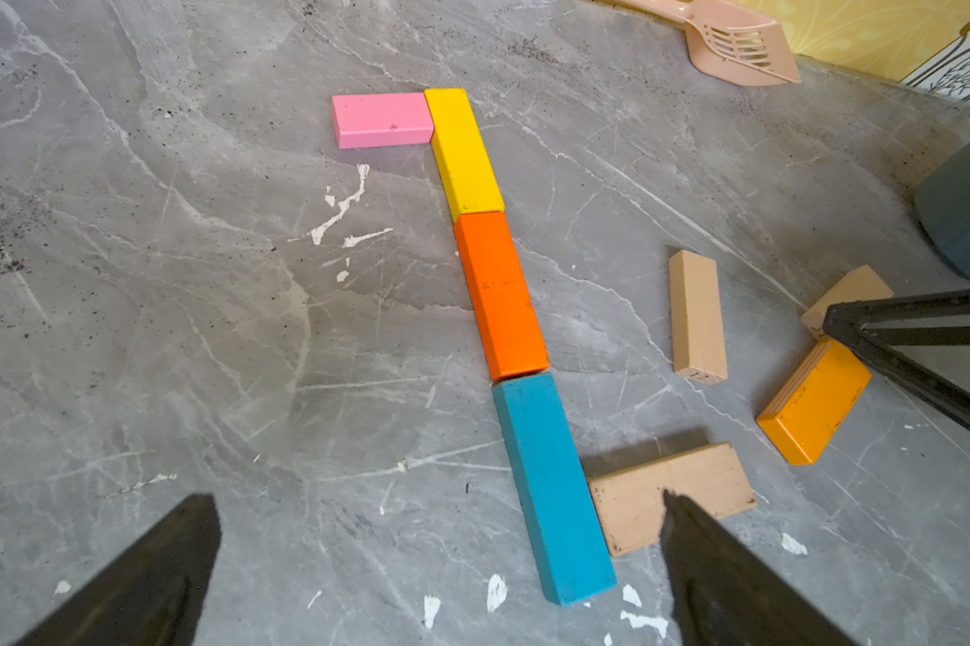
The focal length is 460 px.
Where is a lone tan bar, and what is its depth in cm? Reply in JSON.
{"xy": [694, 316], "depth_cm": 27.3}
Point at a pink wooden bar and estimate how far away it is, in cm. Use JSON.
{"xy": [383, 118], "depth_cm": 28.1}
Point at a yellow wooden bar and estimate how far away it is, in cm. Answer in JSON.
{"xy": [463, 152], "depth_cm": 28.5}
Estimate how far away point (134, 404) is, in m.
0.197
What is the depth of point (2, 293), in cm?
20.4
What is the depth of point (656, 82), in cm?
38.9
